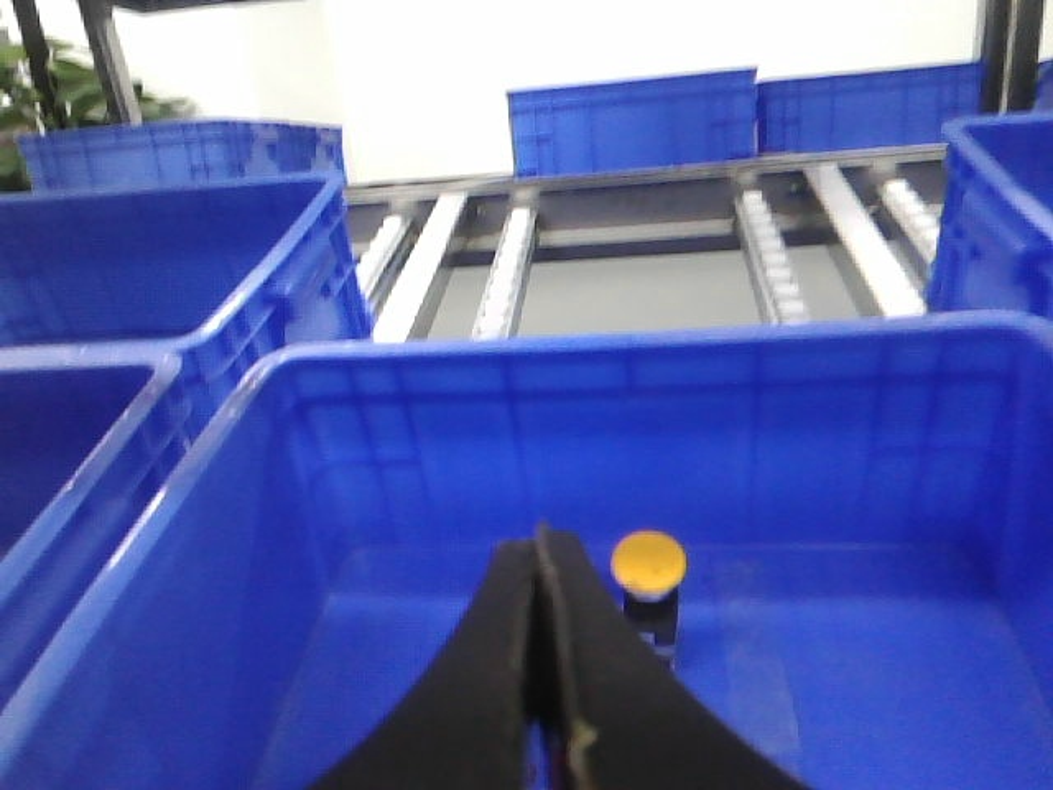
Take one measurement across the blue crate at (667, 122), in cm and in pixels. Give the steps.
Real span ≈ 39.0 cm
Edge pixels: (513, 136), (754, 113)
Span in the image = √((754 - 513)² + (136 - 113)²) = 242 px
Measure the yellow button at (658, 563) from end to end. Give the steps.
Real span ≈ 3.8 cm
Edge pixels: (611, 563), (686, 563)
Span in the image = 686 - 611 = 75 px
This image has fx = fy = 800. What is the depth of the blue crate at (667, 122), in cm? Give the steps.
Depth = focal length × real span / span in the image = 800 × 39.0 / 242 = 128.9 cm
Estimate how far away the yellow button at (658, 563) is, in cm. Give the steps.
Depth = focal length × real span / span in the image = 800 × 3.8 / 75 = 40.5 cm
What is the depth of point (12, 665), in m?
0.335
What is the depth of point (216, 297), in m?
0.816
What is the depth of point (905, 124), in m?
1.516
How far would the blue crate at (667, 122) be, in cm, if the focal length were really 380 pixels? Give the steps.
Depth = focal length × real span / span in the image = 380 × 39.0 / 242 = 61.2 cm
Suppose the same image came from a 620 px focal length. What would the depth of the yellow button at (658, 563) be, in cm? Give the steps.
Depth = focal length × real span / span in the image = 620 × 3.8 / 75 = 31.4 cm
